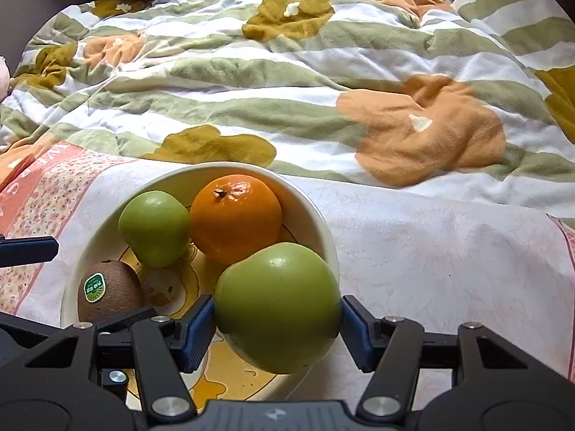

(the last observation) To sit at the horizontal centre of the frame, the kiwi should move right.
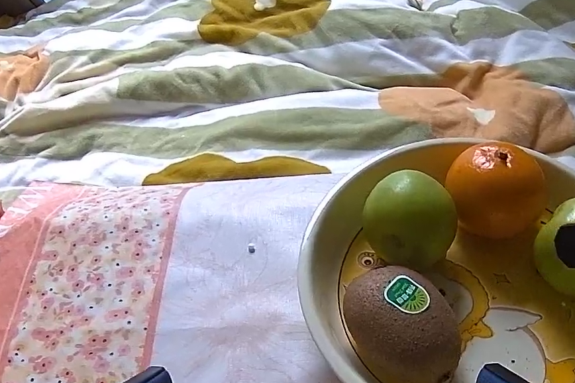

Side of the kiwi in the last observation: right.
